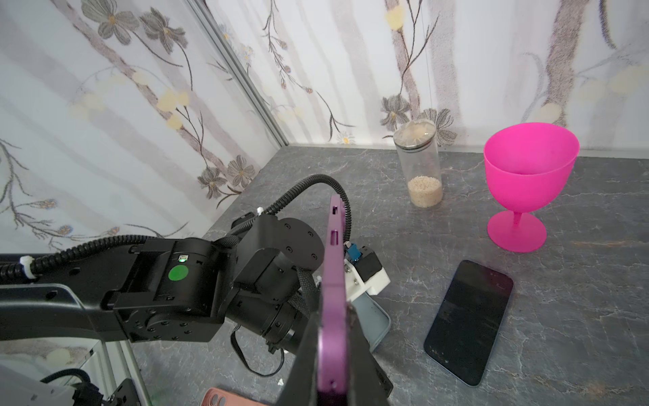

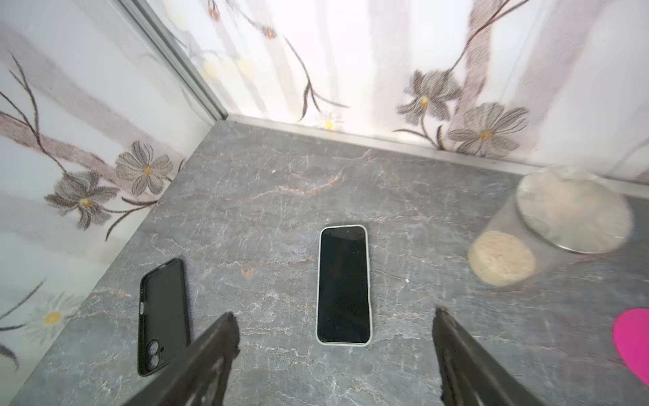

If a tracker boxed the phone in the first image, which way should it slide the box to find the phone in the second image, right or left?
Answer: left
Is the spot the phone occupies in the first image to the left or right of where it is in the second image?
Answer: right
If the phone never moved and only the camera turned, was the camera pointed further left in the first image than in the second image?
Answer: yes
